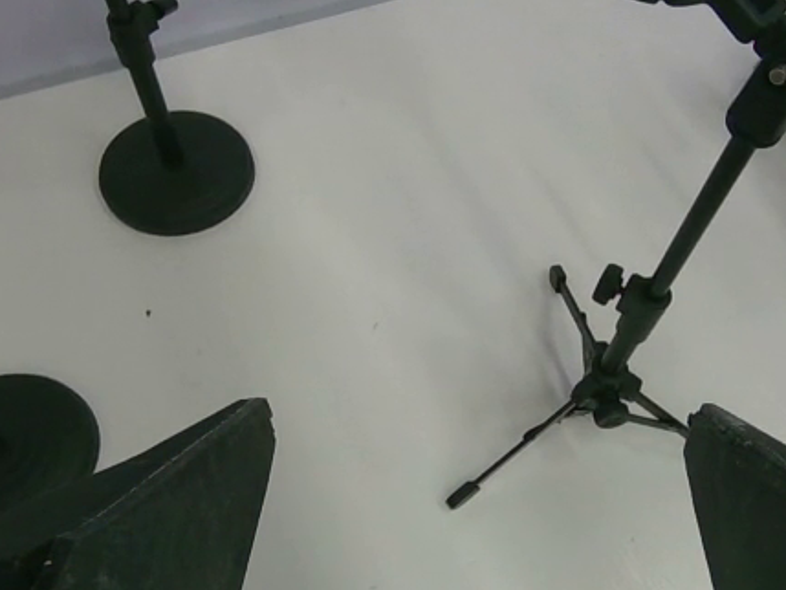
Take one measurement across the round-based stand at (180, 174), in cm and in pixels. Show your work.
Real size: about 11.2 cm
Opposite edges: (99, 174), (253, 174)
Size in the image = 253 - 99 = 154 px
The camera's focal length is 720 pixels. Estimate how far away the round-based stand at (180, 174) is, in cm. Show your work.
Distance = focal length * real size / size in the image = 720 * 11.2 / 154 = 52.4 cm
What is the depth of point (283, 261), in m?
0.53
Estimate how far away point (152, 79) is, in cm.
46.7
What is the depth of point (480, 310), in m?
0.52
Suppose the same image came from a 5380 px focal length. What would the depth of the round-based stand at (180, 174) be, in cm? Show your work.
Distance = focal length * real size / size in the image = 5380 * 11.2 / 154 = 391.3 cm
